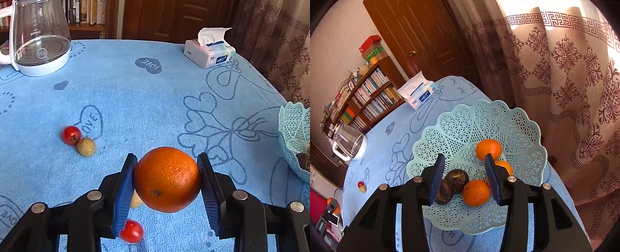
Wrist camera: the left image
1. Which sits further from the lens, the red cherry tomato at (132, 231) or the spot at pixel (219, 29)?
the spot at pixel (219, 29)
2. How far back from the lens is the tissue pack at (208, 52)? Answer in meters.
0.458 m
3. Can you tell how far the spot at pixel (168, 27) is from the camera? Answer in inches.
51.2 in
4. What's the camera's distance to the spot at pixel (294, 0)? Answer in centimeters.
65.4 cm
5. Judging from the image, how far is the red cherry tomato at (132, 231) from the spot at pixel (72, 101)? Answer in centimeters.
24.8 cm
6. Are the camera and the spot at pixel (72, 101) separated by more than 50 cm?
no
